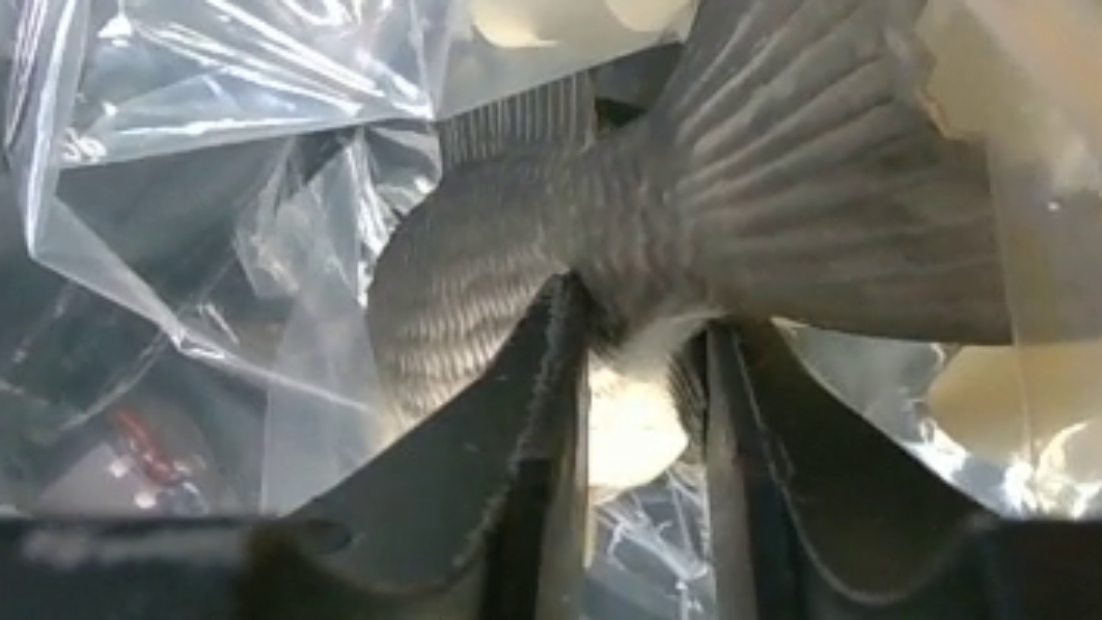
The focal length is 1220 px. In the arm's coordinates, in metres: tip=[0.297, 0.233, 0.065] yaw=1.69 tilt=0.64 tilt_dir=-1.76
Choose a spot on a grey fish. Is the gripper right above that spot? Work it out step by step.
Grey fish: pixel (792, 185)
Spot straight below the gripper: (648, 303)
Offset right in the picture ≈ 0.016 m
Offset up in the picture ≈ 0.024 m
Picture right, in the arm's axes = (cos(yaw), sin(yaw)) = (cos(1.69), sin(1.69)) = (-0.119, 0.993)
Picture up, in the arm's axes = (-sin(yaw), cos(yaw)) = (-0.993, -0.119)
Move = offset right × picture right + offset up × picture up = 0.016 × (-0.119, 0.993) + 0.024 × (-0.993, -0.119) = (-0.026, 0.013) m
Target = tip + move = (0.297, 0.233) + (-0.026, 0.013) = (0.271, 0.246) m
Distance to move = √((-0.026)² + 0.013²) = 0.029 m
Lined up (within 0.02 m)? 0.029 ≥ 0.02, so no
